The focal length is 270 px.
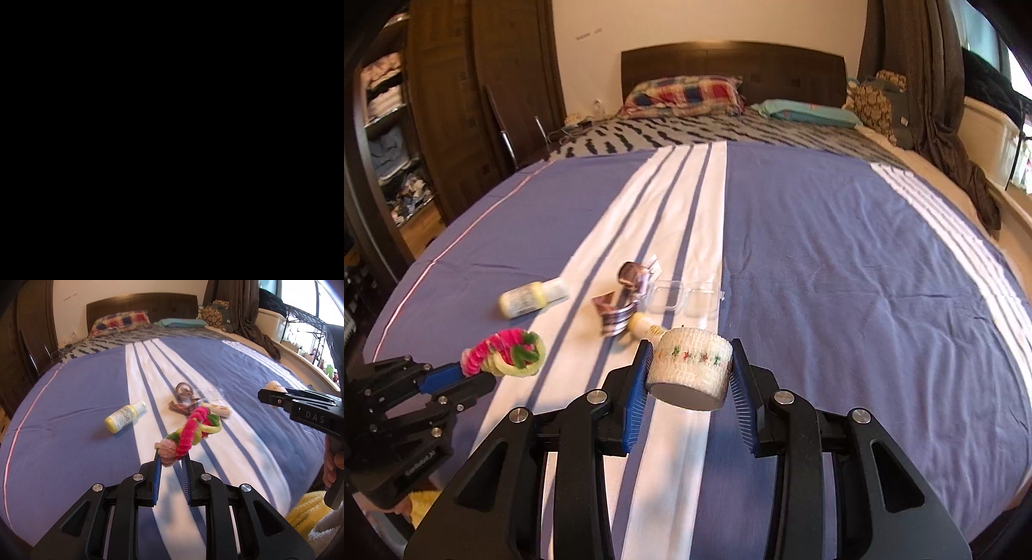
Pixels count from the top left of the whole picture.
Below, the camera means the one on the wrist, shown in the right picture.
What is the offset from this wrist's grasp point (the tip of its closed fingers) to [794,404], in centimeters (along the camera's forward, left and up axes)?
(-5.5, -3.3, -0.2)

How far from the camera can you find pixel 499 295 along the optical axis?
294 mm

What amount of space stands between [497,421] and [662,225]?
12.71 inches

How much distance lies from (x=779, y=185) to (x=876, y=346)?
35.6 cm

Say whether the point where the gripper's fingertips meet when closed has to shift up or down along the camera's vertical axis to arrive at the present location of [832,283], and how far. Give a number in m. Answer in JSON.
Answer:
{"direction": "up", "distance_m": 0.036}

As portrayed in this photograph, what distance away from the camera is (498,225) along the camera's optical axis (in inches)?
17.82

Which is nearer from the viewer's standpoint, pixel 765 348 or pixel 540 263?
pixel 765 348

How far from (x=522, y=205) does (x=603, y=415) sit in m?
0.604

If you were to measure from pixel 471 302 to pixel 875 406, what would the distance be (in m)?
0.481

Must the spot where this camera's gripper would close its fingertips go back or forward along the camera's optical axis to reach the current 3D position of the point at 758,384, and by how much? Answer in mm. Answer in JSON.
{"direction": "back", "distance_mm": 41}

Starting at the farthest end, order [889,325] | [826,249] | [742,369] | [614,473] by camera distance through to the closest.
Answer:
[826,249] → [889,325] → [614,473] → [742,369]

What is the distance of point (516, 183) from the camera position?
64.2 centimetres

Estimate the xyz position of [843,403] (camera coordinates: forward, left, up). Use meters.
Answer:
(0.163, -0.120, -0.092)

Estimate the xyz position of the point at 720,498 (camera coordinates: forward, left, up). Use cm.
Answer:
(12.7, -2.1, -13.7)

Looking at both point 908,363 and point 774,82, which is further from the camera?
point 774,82

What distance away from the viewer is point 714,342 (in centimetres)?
10.3

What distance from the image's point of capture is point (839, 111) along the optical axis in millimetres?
1038

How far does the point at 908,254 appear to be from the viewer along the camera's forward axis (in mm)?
301

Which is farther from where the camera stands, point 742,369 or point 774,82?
point 774,82

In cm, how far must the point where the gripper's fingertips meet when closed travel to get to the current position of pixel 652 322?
10.6

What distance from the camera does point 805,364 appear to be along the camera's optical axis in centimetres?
19.5

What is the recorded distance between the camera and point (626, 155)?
27.65 inches

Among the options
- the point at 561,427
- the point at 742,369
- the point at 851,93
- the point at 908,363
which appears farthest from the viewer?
the point at 851,93

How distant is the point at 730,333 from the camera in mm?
228

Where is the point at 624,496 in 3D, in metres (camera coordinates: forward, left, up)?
(0.131, 0.041, -0.141)

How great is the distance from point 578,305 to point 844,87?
1.920 metres

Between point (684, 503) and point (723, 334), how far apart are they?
0.470 feet
